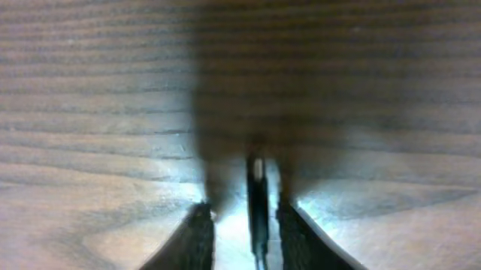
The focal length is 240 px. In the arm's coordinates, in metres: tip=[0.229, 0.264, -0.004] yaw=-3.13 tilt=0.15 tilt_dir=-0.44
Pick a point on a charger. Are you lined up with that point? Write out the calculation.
Charger: at (258, 190)
Where the gripper would land: (239, 212)
Gap right in the image ≈ 0.007 m
Gap up in the image ≈ 0.012 m
Image right, in the arm's axes = (cos(yaw), sin(yaw)) = (cos(-3.13), sin(-3.13)) = (-1.000, -0.012)
Image up, in the arm's axes = (-sin(yaw), cos(yaw)) = (0.012, -1.000)
Move = gap right × image right + gap up × image up = 0.007 × (-1.000, -0.012) + 0.012 × (0.012, -1.000) = (-0.007, -0.012) m
Goal = tip + move = (0.229, 0.264) + (-0.007, -0.012) = (0.222, 0.252) m
Length of the move = √((-0.007)² + (-0.012)²) = 0.014 m
Lined up (within 0.02 m)? 0.014 < 0.02, so yes
